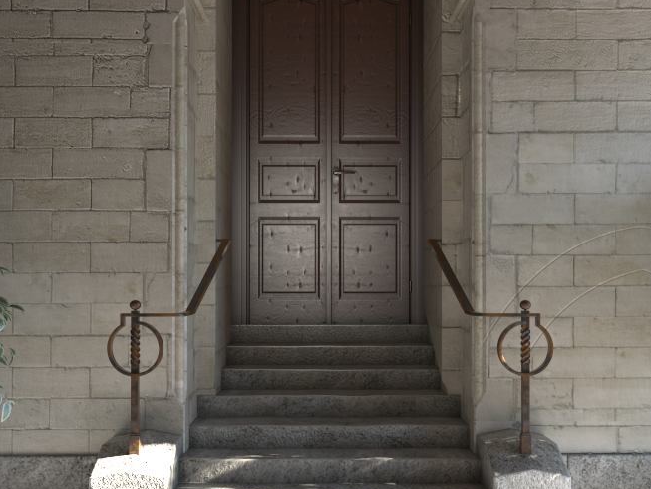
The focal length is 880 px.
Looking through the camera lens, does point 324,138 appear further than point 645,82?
Yes

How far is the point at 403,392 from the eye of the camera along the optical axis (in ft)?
14.2

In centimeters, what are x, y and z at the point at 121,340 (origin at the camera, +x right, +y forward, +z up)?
(-89, 385, -42)

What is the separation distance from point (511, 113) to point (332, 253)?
1537 mm

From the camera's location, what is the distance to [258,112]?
5.09m

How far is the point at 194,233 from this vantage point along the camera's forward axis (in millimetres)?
4162

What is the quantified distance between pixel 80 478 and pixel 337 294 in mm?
1831

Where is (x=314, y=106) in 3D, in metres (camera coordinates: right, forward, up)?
(-0.06, 5.10, 0.79)

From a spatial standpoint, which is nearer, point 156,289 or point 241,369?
point 156,289

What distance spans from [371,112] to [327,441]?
79.4 inches

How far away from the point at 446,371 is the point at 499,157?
1.07 meters

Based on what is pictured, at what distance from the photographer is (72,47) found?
154 inches

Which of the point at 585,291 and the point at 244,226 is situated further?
the point at 244,226

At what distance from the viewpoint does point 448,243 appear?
4.26 metres

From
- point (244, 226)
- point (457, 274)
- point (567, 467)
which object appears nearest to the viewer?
point (567, 467)

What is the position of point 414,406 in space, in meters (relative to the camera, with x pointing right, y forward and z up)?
(0.43, 4.22, -0.78)

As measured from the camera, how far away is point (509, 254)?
3.87 metres

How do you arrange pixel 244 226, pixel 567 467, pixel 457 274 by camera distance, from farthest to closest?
pixel 244 226
pixel 457 274
pixel 567 467

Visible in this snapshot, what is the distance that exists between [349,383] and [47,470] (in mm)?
1507

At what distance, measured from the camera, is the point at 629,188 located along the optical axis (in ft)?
12.7

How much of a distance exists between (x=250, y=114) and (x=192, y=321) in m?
1.50

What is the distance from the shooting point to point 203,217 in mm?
4267

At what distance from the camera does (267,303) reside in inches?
199
